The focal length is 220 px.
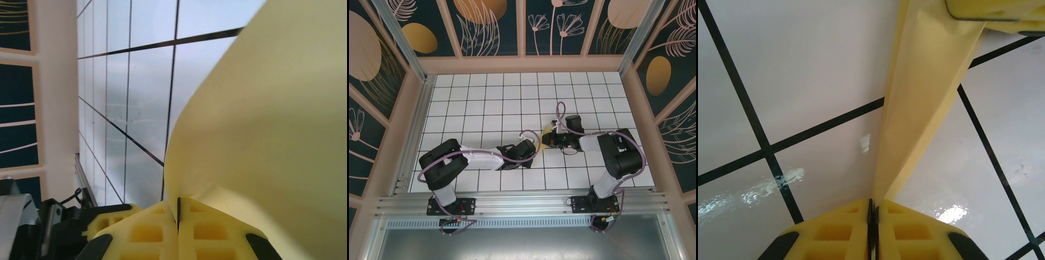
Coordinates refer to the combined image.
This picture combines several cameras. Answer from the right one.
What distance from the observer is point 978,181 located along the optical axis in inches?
4.33

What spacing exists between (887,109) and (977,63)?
0.196 ft

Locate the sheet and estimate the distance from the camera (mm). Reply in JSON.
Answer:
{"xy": [926, 97], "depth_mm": 103}

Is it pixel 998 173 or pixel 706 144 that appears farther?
pixel 998 173

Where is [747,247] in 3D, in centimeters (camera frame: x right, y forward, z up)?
(-5.1, 8.8, -4.8)

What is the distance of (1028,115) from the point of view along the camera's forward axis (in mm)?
120

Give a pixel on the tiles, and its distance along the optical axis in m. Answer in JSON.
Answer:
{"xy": [806, 65], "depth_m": 0.101}

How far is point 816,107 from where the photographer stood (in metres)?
0.100

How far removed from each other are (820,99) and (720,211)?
6.3cm

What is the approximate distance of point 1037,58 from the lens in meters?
0.126

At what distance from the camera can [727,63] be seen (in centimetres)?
9.5

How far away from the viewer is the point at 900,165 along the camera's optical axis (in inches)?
4.06

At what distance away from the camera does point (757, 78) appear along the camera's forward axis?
0.096m

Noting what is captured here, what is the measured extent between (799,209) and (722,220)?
0.100 ft

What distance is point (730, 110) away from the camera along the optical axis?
0.304ft

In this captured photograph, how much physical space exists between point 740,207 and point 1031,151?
5.84 inches

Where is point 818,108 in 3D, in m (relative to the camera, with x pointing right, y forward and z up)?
(-0.024, 0.100, 0.011)
